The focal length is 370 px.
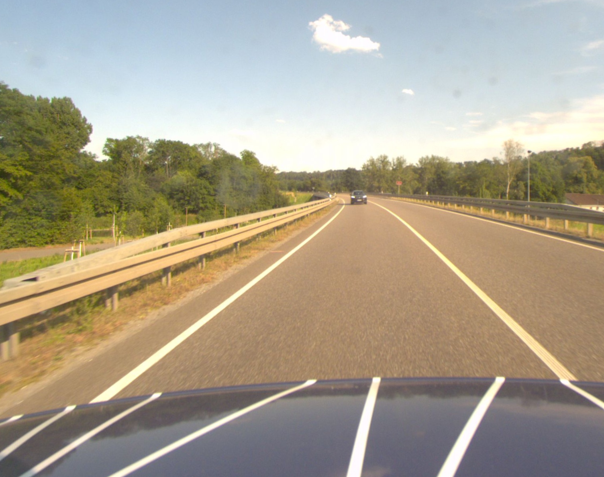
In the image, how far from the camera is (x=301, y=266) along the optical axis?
8594mm

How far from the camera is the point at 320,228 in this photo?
55.1 ft

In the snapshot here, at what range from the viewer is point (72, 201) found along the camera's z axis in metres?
52.3

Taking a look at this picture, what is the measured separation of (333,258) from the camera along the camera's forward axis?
30.2ft

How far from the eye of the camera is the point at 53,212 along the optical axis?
166 ft

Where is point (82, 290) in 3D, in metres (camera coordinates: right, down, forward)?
(-2.33, 0.54, 4.79)

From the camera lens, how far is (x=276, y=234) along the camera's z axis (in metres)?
14.1

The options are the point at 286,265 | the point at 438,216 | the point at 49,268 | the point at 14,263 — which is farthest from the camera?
the point at 14,263

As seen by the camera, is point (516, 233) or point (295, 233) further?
point (295, 233)

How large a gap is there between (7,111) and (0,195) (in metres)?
10.1

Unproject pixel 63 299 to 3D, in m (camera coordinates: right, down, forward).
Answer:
(-2.39, 0.60, 4.56)

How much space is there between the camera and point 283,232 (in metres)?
15.7

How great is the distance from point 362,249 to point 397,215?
11.9 meters

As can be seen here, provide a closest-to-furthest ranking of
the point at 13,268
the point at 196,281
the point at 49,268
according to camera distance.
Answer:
the point at 196,281
the point at 49,268
the point at 13,268

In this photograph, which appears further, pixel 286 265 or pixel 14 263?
pixel 14 263

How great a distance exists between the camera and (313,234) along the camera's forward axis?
1456 centimetres

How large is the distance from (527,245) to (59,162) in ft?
174

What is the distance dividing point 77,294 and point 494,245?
881 cm

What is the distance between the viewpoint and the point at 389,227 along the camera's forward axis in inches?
589

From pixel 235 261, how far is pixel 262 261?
0.64 meters

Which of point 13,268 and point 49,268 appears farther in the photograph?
point 13,268

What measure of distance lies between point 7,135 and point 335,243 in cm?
4923

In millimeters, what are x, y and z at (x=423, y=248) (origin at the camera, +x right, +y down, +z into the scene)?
(3348, 289, 9499)
